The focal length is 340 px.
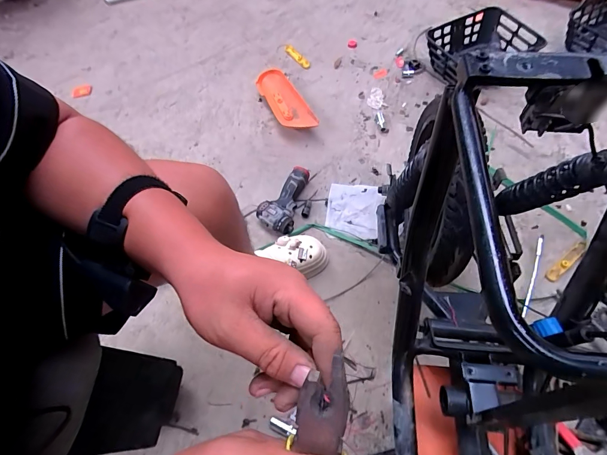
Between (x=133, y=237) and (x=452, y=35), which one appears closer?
(x=133, y=237)

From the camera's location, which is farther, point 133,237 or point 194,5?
point 194,5

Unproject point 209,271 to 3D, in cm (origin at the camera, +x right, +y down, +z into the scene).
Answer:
(-6.5, 3.0, 23.4)

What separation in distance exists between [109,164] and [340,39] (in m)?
1.37

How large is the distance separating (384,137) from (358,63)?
383 millimetres

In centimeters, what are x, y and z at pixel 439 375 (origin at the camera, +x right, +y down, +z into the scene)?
(22.8, 24.9, 57.1)

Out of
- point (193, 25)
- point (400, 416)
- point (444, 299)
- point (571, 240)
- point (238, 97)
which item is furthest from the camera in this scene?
point (193, 25)

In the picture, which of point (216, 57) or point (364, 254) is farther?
point (216, 57)

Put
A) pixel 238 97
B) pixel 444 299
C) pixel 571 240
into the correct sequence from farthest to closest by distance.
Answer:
pixel 238 97
pixel 571 240
pixel 444 299

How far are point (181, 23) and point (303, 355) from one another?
1.67 metres

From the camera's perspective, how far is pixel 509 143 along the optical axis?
1.11 metres

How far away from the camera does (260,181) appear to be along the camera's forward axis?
1.10 metres

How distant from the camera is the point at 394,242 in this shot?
66.6cm

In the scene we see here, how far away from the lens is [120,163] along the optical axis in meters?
0.31

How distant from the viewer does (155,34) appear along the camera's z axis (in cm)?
145.5

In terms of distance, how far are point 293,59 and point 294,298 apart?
4.318 ft

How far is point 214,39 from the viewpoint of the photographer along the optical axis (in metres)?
1.42

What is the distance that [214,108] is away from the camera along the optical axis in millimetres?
1246

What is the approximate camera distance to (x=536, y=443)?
1.533 ft

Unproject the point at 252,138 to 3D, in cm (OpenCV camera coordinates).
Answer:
(-17.5, -30.8, 117.8)

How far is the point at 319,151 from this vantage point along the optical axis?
44.06 inches

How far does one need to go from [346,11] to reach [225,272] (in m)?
1.60

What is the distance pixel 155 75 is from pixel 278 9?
594 millimetres
